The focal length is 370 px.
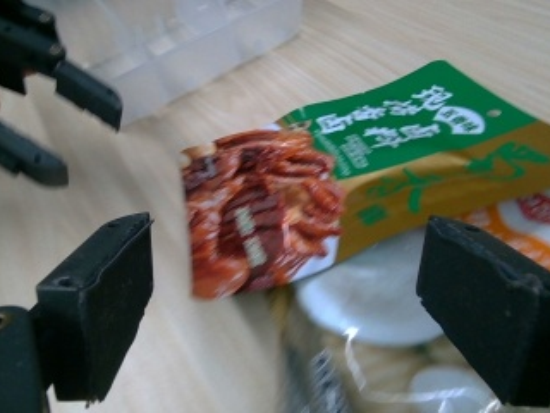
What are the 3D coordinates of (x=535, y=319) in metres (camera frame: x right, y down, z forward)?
(0.044, 0.019, 0.065)

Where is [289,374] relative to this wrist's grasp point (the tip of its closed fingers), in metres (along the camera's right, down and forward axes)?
(0.006, 0.067, 0.056)

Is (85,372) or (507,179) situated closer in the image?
(85,372)

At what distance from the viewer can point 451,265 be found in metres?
0.087

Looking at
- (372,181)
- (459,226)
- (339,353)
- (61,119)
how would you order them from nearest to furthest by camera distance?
(459,226), (339,353), (372,181), (61,119)

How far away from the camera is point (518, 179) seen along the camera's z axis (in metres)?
0.202

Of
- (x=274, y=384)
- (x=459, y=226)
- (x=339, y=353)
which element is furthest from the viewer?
(x=274, y=384)

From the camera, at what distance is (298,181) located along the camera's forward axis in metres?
0.232

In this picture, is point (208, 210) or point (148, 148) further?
point (148, 148)

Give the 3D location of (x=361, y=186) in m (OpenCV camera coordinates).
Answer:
(0.051, -0.012, 0.224)

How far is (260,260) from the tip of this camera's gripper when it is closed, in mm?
87

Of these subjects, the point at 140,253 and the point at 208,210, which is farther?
the point at 208,210

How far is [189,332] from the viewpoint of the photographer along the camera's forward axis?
0.213 metres

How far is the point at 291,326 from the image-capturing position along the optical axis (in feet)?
0.588

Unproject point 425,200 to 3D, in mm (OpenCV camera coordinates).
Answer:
(78, -3, 200)

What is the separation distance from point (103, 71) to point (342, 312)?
355 millimetres

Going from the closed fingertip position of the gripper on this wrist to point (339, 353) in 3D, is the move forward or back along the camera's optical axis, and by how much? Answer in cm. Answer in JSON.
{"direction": "forward", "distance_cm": 4.2}

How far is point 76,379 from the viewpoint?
2.54 inches

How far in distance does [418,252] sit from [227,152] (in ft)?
0.500

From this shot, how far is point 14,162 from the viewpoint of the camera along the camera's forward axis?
16.5cm

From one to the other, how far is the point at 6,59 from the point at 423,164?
244 mm

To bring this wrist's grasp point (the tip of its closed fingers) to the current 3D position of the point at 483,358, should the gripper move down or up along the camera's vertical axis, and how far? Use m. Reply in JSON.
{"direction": "down", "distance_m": 0.022}

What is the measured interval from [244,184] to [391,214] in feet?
0.305

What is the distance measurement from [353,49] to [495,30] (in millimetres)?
123

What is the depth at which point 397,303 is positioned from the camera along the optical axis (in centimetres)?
17.0

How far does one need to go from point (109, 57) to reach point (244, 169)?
252 mm

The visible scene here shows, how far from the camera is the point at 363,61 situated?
0.341 m
